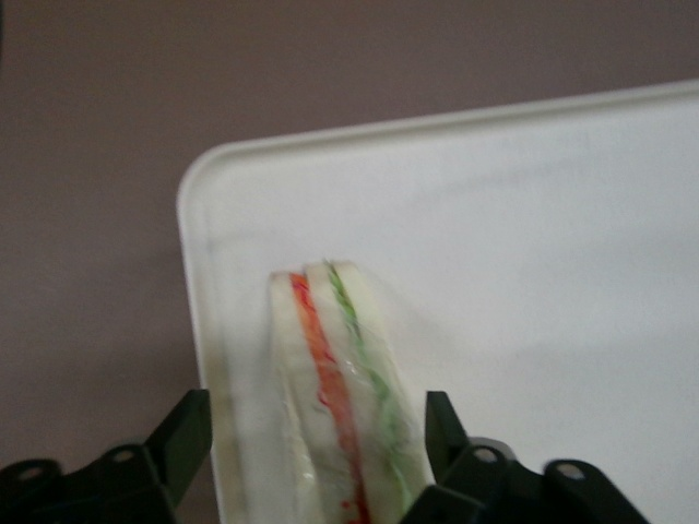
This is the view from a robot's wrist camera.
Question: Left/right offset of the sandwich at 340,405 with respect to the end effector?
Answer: Right: 0.7 centimeters

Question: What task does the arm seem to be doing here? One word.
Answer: Grasping

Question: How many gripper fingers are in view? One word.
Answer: Two

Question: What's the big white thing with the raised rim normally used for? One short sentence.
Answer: It's a tray, used for holding or carrying items.

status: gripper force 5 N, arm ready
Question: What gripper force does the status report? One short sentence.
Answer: The gripper force is 5 N.

